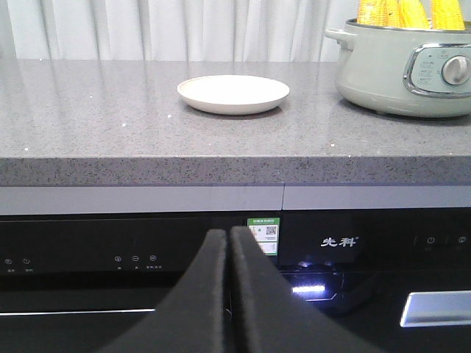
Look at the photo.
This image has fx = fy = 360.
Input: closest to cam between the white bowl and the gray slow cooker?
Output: The gray slow cooker
